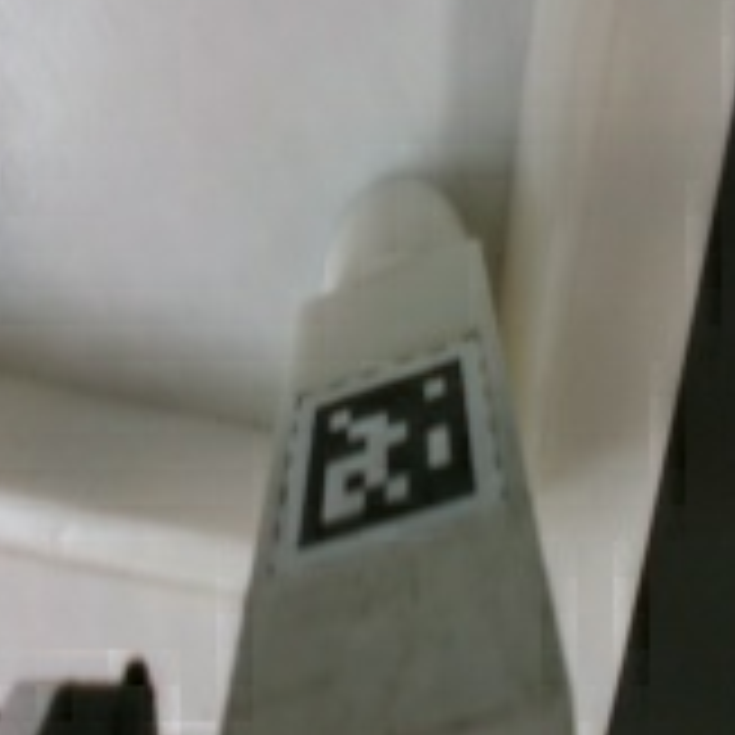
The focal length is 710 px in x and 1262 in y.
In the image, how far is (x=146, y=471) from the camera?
0.445ft

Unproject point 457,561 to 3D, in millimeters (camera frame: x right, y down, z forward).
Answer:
(9, 10, 67)

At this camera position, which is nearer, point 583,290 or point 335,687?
point 335,687

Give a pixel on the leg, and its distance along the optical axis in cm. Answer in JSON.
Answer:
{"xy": [399, 570], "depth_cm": 6.9}

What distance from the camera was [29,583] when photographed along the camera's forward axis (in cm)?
13.1

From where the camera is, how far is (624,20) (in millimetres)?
105

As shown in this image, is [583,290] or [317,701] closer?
[317,701]

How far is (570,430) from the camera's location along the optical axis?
0.12 metres

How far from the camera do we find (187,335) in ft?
0.48

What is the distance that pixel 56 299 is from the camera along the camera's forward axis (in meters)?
0.14

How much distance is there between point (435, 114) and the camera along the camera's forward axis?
134 mm

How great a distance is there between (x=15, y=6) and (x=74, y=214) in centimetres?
2.3

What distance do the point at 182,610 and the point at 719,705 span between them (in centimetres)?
12.5

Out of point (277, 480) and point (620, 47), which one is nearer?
point (277, 480)

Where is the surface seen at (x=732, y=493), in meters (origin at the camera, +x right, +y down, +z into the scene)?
(0.081, 0.016, 0.155)

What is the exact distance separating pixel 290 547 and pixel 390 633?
0.051 feet

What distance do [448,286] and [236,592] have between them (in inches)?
2.13

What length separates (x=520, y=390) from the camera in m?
0.12
